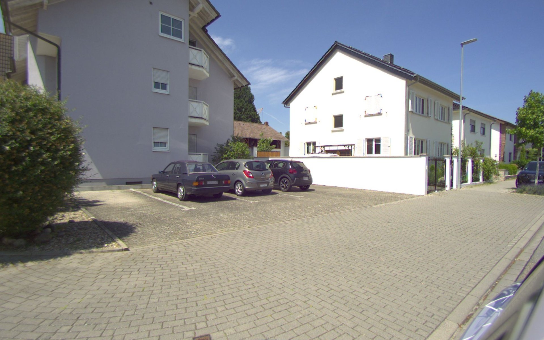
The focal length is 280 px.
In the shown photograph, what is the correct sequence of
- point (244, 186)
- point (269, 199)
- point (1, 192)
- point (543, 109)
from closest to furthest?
1. point (1, 192)
2. point (269, 199)
3. point (244, 186)
4. point (543, 109)

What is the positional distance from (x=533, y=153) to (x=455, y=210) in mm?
45746

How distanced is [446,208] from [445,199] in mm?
2367

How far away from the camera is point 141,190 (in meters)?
12.4

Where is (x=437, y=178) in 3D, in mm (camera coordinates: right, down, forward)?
(10422, 684, 17383)

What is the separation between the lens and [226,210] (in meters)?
8.19

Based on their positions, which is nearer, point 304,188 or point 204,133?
point 304,188

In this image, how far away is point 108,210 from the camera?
7.76m

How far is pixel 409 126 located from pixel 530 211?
10097 mm

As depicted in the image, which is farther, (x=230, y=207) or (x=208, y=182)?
(x=208, y=182)

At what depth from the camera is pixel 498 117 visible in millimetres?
32336

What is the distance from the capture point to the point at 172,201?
31.4 ft

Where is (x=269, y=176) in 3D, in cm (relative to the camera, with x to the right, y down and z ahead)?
(6, 42, 1186)

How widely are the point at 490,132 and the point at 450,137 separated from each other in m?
13.7

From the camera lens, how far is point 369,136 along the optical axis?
19882 millimetres

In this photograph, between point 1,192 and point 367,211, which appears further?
point 367,211

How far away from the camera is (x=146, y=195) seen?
10940mm

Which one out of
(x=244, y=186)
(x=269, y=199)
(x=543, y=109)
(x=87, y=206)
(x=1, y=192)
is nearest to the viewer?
(x=1, y=192)

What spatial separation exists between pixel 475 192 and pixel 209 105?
15.6 metres

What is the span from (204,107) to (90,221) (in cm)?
1098

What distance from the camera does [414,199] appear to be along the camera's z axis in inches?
439

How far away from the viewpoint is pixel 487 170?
19959 mm

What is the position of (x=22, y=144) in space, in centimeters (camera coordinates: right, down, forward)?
(-346, -30, 397)
